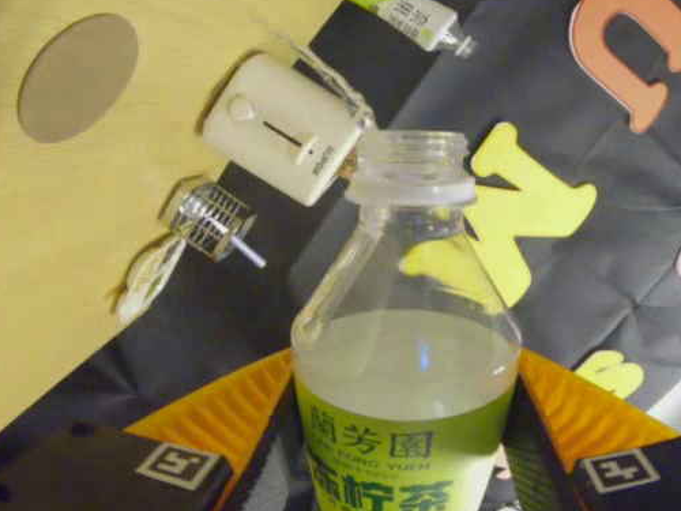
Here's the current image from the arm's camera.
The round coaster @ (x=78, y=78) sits 0.254 meters from the camera.
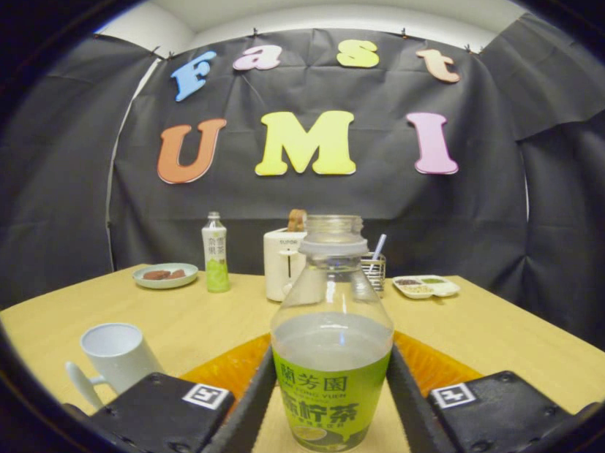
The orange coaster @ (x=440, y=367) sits 0.078 meters from the camera.
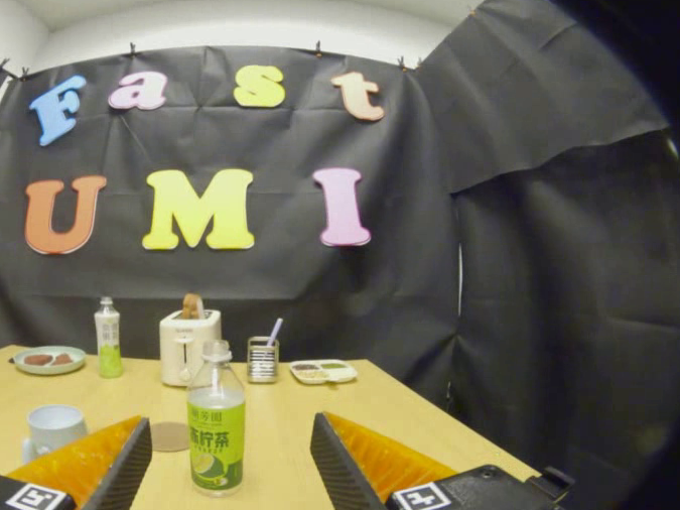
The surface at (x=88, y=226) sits 0.796 meters from the camera.
